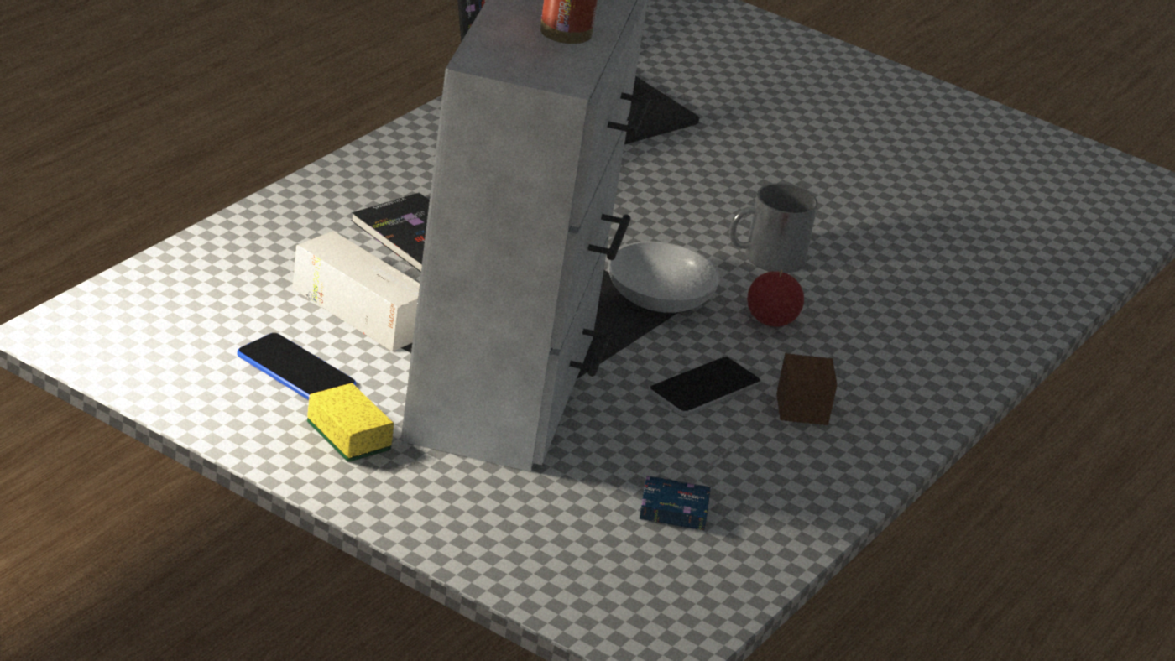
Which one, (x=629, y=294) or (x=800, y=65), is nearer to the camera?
(x=629, y=294)

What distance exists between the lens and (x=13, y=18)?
17.859ft

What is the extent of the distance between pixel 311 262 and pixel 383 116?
75.25 inches

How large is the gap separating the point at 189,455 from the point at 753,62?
1.476 metres

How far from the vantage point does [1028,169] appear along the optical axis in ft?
13.342

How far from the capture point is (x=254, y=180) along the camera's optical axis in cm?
500.4

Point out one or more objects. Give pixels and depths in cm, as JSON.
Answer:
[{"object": "mug", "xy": [778, 227], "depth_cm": 364.7}]

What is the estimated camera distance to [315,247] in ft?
11.272

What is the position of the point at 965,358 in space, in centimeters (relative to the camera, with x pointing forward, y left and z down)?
(355.6, -51.7, 3.8)

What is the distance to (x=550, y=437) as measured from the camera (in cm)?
320.9

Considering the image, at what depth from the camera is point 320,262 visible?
3.412 m

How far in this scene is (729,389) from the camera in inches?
133.55

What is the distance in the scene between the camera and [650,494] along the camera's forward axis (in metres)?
3.146

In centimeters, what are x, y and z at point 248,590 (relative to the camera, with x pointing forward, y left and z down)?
(394.0, 51.4, 39.4)

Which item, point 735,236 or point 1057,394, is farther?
point 1057,394

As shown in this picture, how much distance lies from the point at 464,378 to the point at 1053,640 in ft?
4.544

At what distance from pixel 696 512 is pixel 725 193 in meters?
0.854

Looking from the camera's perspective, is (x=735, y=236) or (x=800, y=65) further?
(x=800, y=65)
